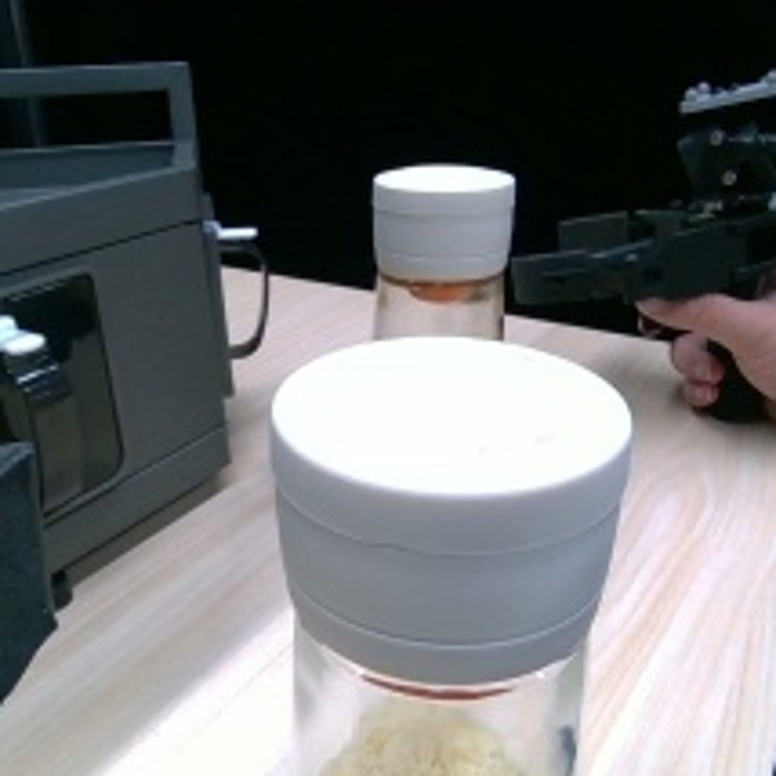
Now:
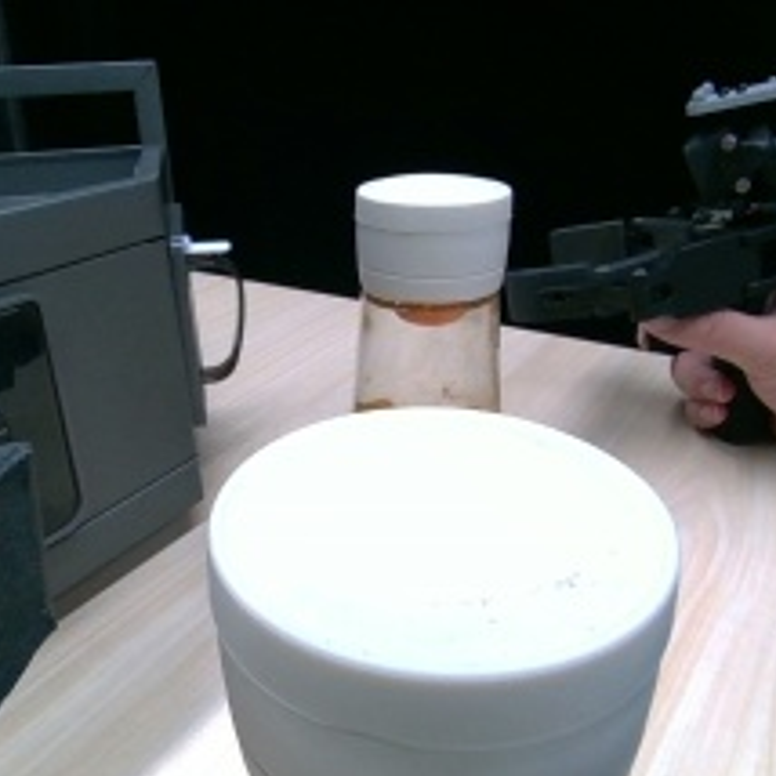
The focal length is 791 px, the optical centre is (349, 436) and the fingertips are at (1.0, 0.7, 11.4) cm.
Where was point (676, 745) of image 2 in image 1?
[659, 669]
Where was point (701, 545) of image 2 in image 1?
[689, 507]
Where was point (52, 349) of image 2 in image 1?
[102, 318]
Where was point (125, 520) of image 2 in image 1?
[162, 478]
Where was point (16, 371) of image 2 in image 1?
[72, 338]
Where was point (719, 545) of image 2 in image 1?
[706, 507]
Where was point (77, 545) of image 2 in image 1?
[119, 499]
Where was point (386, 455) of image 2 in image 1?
[402, 367]
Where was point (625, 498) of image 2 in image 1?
[589, 393]
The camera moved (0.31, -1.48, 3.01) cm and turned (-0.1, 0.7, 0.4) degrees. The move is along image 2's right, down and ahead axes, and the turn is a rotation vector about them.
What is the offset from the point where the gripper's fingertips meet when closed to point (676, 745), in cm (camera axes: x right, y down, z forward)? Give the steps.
Match in image 1: (659, 669)
Lens distortion: small
Without the rotation = (659, 669) rotated by (0.1, -0.7, -0.4) degrees = (649, 664)
Parallax in y = 664 - 745 = -81 px
Pixels from centre = 664 - 436 = 228 px
Depth = (focal length * move down - pixels from centre * move ahead) / parallax = (791 * (-1.48) - 228 * 3.01) / (-81) = (-1170.68 - 686.28) / (-81) = -1856.96 / (-81) = 22.9 cm
Right of the camera = (x - centre x) * depth / focal length = (676 - 349) * 22.9 / 791 = 9.5 cm
Down from the camera = (y - centre y) * depth / focal length = (745 - 436) * 22.9 / 791 = 8.9 cm
Offset = (right, down, depth) - fingertips = (9.5, 8.9, 22.9) - (1.0, 0.7, 11.4) = (8.5, 8.2, 11.5) cm
Between the fingers? no
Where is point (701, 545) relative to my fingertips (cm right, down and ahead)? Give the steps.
Match in image 1: (689, 507)
Lens distortion: small
Without the rotation = (689, 507) rotated by (0.1, -0.7, -0.4) degrees = (678, 503)
Parallax in y = 503 - 545 = -42 px
Pixels from centre = 503 - 436 = 67 px
Depth = (focal length * move down - pixels from centre * move ahead) / parallax = (791 * (-1.48) - 67 * 3.01) / (-42) = (-1170.68 - 201.67) / (-42) = -1372.35 / (-42) = 32.7 cm
Right of the camera = (x - centre x) * depth / focal length = (701 - 349) * 32.7 / 791 = 14.6 cm
Down from the camera = (y - centre y) * depth / focal length = (545 - 436) * 32.7 / 791 = 4.5 cm
Offset = (right, down, depth) - fingertips = (14.6, 4.5, 32.7) - (1.0, 0.7, 11.4) = (13.6, 3.8, 21.3) cm
Between the fingers? no
